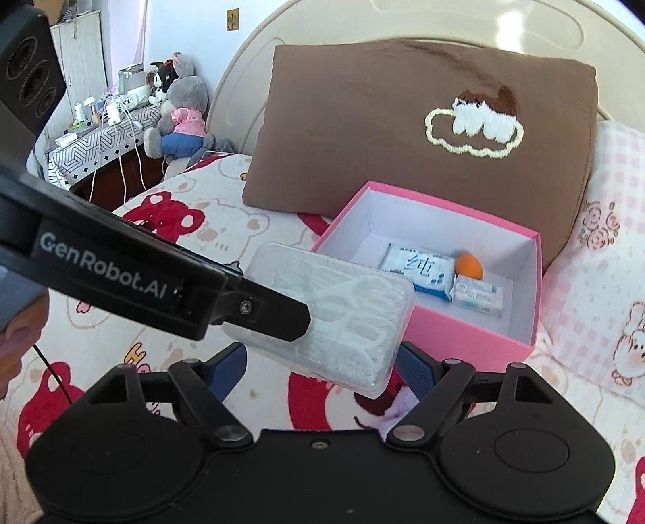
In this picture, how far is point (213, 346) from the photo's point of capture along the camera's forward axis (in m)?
0.404

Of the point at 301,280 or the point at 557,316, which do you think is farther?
the point at 557,316

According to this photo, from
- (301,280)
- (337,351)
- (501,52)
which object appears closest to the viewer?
(337,351)

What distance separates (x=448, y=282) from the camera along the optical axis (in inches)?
16.61

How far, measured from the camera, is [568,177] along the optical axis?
0.974 ft

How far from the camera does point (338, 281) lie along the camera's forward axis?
0.472 ft

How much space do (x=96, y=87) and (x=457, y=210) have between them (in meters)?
2.994

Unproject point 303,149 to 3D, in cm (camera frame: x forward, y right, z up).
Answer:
(51.7, -3.0, 23.8)

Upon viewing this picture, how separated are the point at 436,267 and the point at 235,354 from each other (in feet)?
1.287

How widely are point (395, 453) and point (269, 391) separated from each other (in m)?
0.335

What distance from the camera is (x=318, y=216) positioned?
584mm

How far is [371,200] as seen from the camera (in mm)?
484

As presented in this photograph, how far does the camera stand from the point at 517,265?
0.406 meters

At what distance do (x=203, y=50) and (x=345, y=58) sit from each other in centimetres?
81.7

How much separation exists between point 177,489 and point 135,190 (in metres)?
1.313

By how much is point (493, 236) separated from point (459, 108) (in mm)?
201

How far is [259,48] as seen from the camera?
25.19 inches

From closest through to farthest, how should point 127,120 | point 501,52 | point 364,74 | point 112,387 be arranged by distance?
1. point 112,387
2. point 501,52
3. point 364,74
4. point 127,120

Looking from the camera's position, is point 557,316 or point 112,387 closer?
point 112,387

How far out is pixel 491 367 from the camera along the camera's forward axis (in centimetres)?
30.1

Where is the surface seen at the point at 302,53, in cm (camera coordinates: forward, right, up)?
(50.4, -3.7, 47.8)

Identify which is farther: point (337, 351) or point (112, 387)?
point (337, 351)

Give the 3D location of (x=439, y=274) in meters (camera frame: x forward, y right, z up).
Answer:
(0.434, 0.182, 0.006)
